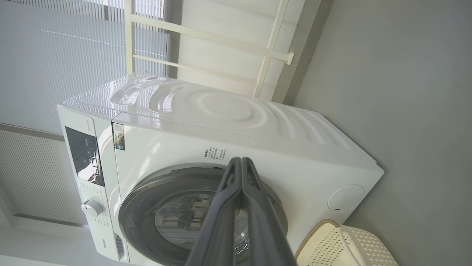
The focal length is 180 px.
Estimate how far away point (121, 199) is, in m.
0.450
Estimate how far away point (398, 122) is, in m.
0.460
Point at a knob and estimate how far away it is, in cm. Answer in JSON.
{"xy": [91, 207], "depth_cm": 46.7}
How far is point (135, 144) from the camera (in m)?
0.377
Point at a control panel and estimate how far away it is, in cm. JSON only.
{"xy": [86, 155], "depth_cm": 40.1}
